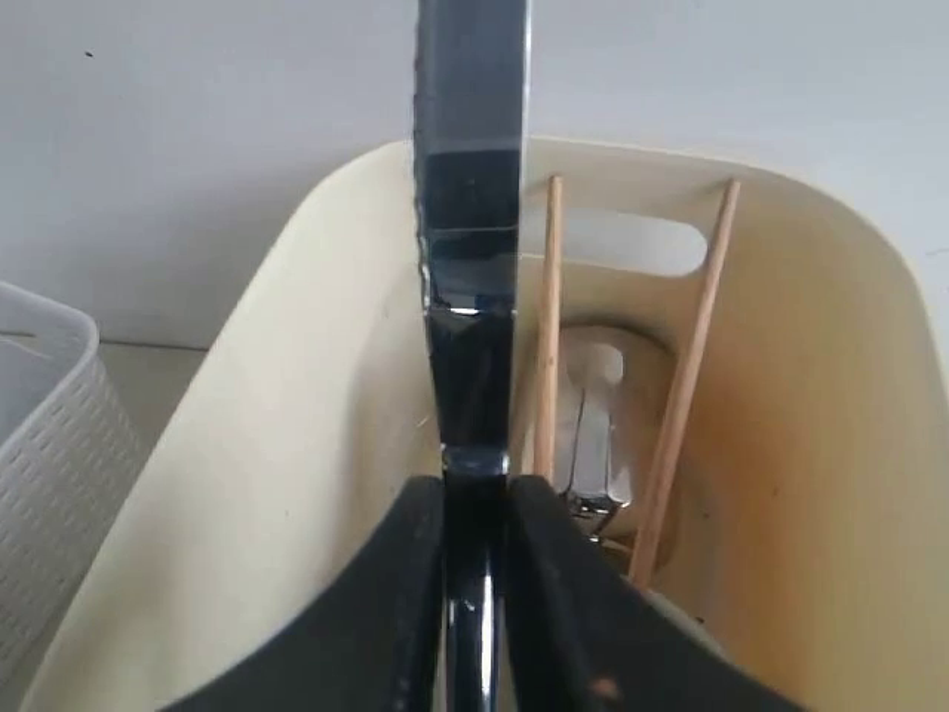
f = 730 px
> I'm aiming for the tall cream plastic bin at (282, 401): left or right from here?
Left.
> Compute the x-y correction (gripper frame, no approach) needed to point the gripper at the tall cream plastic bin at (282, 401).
Left: 5.8 centimetres, down: 2.5 centimetres.
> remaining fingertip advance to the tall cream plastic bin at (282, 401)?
Around 10.1 centimetres.
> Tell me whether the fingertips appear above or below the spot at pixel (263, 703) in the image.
Above.
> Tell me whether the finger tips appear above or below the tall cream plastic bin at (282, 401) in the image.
Below.
